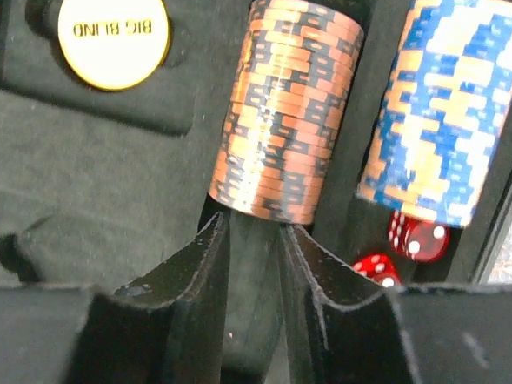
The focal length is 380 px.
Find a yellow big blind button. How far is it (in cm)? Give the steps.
Pixel: (114, 23)
Edges: (58, 29), (169, 29)
Size in the image = 169 - 58 = 111 px
Real size ≈ 4.8 cm
Distance = focal length · real size / size in the image = 380 · 4.8 / 111 = 16.4 cm
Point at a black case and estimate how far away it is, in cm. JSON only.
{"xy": [76, 164], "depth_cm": 14.6}
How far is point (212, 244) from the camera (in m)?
0.106
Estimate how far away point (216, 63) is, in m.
0.134
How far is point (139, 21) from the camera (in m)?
0.152
